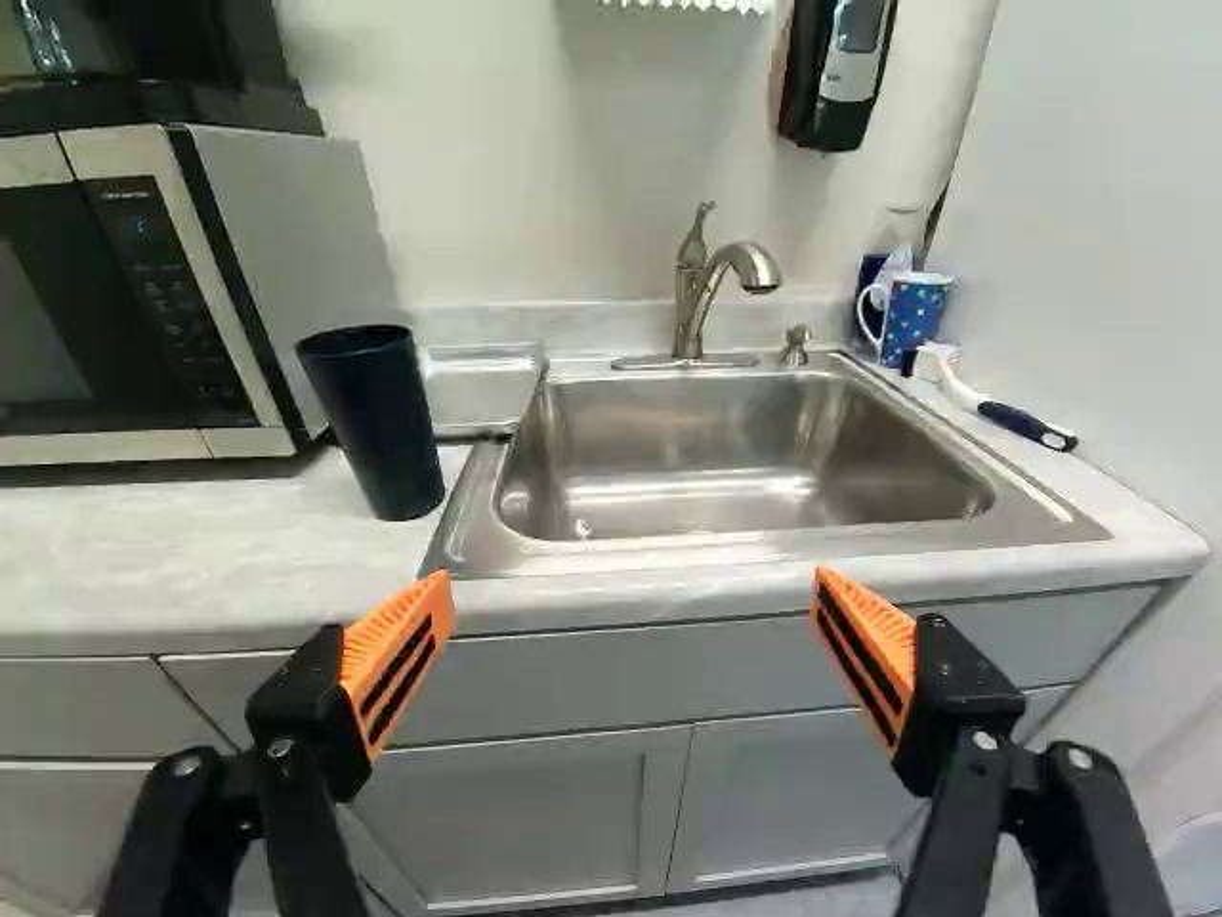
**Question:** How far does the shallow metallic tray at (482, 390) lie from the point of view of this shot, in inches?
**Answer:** 27 in

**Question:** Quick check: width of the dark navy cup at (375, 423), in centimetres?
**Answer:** 8 cm

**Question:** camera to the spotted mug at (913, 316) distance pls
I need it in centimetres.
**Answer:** 72 cm

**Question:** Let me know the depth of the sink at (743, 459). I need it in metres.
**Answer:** 0.83 m

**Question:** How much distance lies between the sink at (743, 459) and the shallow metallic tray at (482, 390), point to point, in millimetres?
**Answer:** 462 mm

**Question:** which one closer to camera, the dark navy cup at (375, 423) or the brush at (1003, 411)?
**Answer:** The dark navy cup

